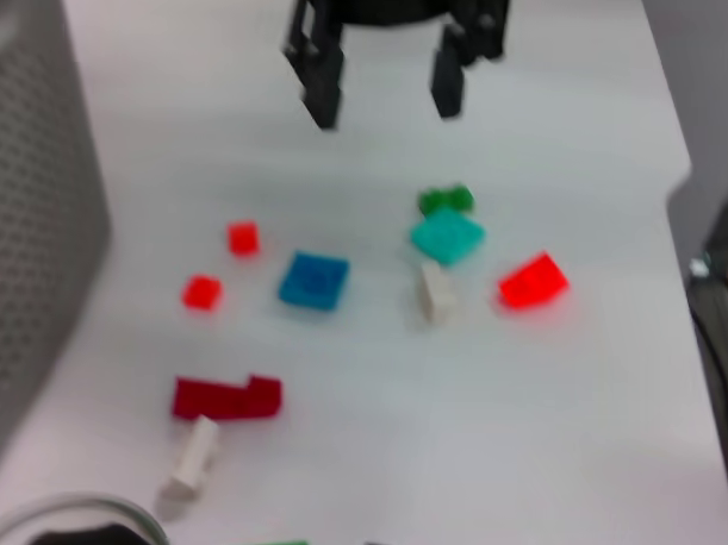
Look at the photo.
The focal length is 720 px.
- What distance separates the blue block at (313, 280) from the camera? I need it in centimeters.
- 38.9 cm
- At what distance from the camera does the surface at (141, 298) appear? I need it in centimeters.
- 39.0 cm
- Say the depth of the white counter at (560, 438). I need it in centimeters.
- 32.9 cm
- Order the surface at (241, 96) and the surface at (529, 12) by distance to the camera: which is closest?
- the surface at (241, 96)
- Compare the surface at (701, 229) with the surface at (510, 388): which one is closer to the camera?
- the surface at (510, 388)
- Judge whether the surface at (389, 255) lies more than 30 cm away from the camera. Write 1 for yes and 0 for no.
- 1
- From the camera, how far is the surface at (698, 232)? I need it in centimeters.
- 104.3 cm
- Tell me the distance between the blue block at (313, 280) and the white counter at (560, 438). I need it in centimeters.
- 14.8 cm
